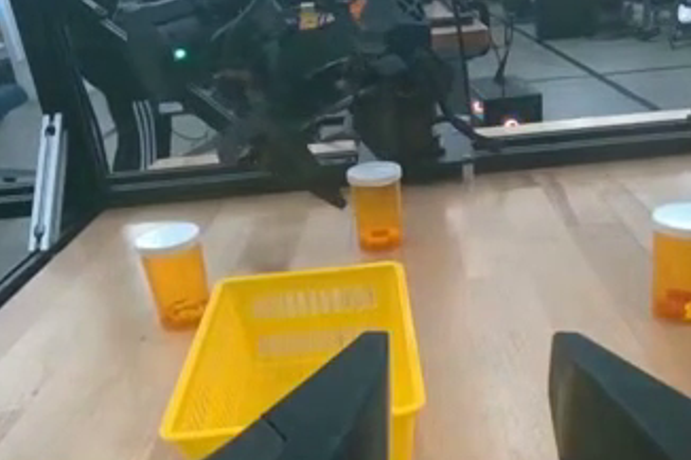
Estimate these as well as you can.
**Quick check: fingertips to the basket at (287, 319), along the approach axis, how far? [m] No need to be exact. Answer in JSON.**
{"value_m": 0.28}

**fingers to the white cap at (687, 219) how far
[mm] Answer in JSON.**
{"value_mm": 354}

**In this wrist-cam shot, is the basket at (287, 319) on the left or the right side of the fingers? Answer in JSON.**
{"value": "left"}

